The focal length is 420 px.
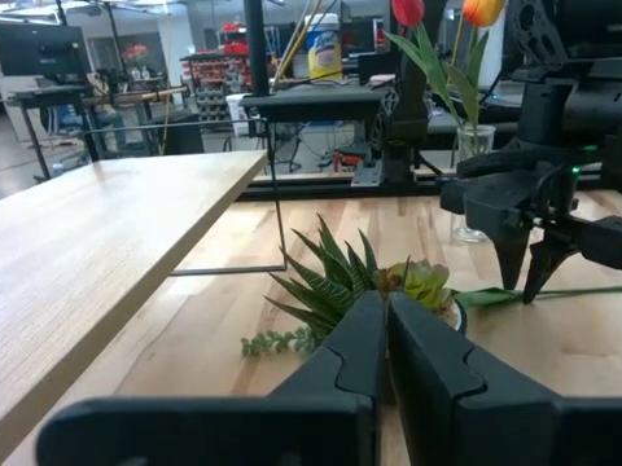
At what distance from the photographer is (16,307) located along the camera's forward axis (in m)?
0.20

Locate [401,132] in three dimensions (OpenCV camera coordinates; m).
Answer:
(0.150, -0.166, 0.687)

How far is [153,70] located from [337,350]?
4.41 meters

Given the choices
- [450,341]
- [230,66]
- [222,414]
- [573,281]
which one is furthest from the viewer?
[230,66]

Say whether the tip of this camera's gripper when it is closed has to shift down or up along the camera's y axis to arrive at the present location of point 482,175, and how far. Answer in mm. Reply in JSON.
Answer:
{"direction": "up", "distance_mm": 71}

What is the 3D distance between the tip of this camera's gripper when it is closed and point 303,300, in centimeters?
19.8

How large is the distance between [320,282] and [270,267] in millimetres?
272

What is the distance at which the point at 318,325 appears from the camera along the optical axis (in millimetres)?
302

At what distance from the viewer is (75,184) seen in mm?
415

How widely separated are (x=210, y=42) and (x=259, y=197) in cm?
367.2

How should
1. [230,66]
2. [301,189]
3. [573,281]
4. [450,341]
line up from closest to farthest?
[450,341]
[573,281]
[301,189]
[230,66]

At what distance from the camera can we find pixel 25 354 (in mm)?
170

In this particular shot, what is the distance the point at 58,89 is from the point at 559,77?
12.494ft

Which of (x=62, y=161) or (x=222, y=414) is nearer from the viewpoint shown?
(x=222, y=414)

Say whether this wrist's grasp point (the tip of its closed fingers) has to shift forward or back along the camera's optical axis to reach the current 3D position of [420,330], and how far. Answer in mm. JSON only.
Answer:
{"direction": "back", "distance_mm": 29}

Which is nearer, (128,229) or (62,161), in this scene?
(128,229)

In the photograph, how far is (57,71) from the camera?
3.34m

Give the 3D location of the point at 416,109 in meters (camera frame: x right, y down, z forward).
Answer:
(0.169, -0.197, 0.656)

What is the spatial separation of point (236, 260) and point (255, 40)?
63.3 cm

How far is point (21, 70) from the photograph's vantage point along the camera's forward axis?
3116 millimetres

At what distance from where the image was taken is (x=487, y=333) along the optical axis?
0.38 meters

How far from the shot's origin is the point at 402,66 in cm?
60.3

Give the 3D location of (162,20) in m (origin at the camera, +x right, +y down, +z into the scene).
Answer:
(-1.328, -1.922, 3.901)

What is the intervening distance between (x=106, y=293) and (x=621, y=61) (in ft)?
1.11

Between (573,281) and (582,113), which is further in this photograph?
(573,281)

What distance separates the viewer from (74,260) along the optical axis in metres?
0.24

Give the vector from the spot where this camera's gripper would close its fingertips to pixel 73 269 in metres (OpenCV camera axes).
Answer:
(-0.143, -0.001, 0.120)
